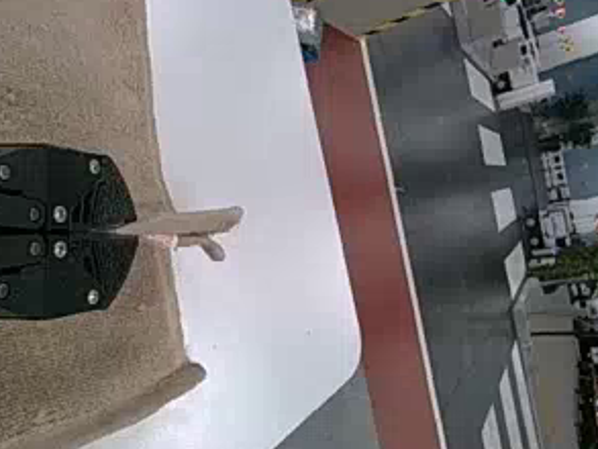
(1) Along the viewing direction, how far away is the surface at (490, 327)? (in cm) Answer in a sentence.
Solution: In camera coordinates, the surface at (490, 327) has a depth of 482.2 cm.
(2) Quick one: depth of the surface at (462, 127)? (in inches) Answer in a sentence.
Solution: In this image, the depth of the surface at (462, 127) is roughly 211.7 in.
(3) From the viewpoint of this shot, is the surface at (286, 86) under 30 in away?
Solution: Yes.
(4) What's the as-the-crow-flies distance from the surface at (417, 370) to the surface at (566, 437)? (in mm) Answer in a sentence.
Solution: The 3D distance between the surface at (417, 370) and the surface at (566, 437) comes to 6332 mm.
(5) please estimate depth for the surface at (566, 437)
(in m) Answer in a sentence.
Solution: The distance from the camera to the surface at (566, 437) is 7.487 m.
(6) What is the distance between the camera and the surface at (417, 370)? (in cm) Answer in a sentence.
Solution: In this image, the depth of the surface at (417, 370) is roughly 303.9 cm.
